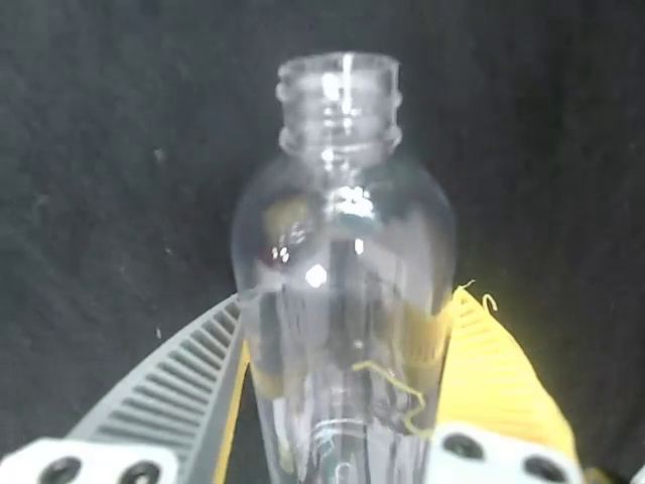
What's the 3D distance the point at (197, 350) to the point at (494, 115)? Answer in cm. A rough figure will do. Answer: 8 cm
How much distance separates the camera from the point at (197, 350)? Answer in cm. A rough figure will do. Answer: 10 cm
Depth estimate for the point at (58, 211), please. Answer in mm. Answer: 102 mm
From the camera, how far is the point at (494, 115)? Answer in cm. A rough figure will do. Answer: 10 cm
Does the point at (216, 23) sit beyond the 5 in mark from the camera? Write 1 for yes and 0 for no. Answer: 0
